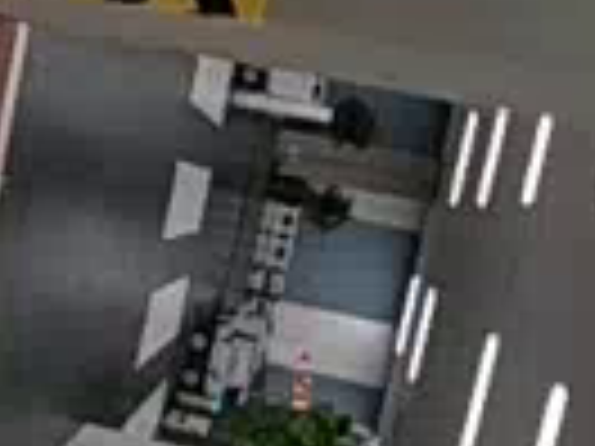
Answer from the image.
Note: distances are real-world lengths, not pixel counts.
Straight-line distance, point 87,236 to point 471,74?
approximately 2.62 meters
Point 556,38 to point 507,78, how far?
approximately 0.26 meters
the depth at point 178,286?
approximately 7.69 meters
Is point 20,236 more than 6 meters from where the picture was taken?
no
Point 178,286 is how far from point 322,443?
approximately 2.59 meters
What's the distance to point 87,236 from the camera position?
approximately 4.49 meters
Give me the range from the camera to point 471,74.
approximately 2.27 meters
